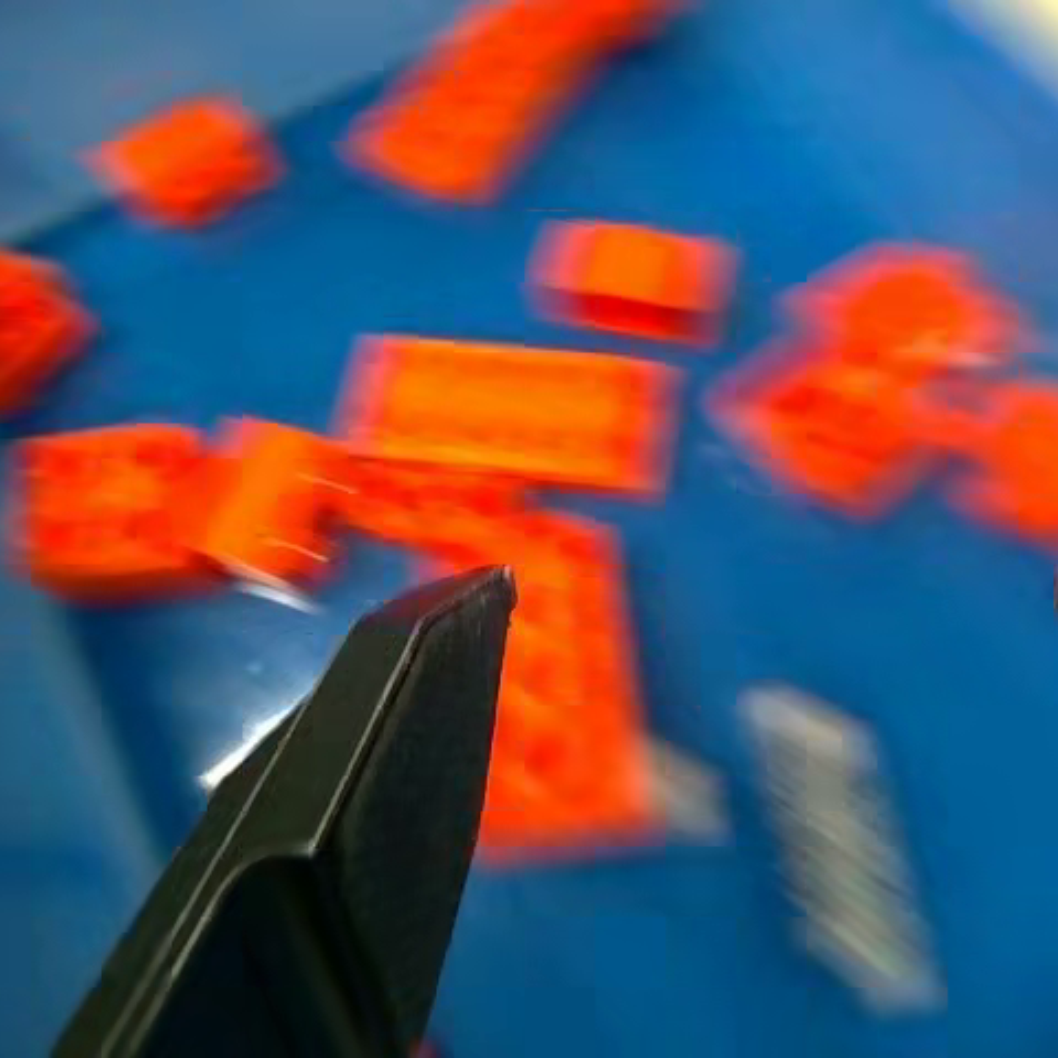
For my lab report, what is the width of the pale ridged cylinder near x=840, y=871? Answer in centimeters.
2.1 centimeters
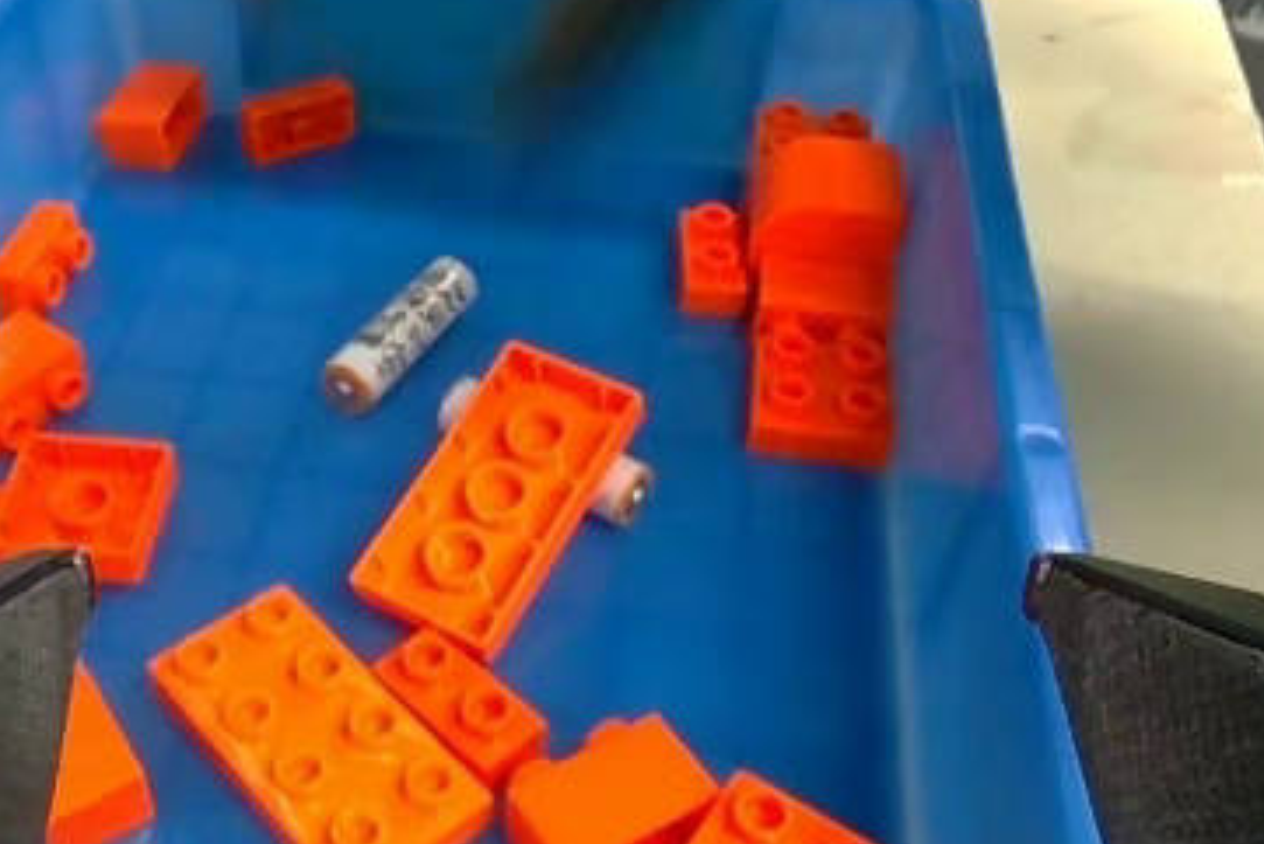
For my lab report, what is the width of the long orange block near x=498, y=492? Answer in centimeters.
3.2 centimeters
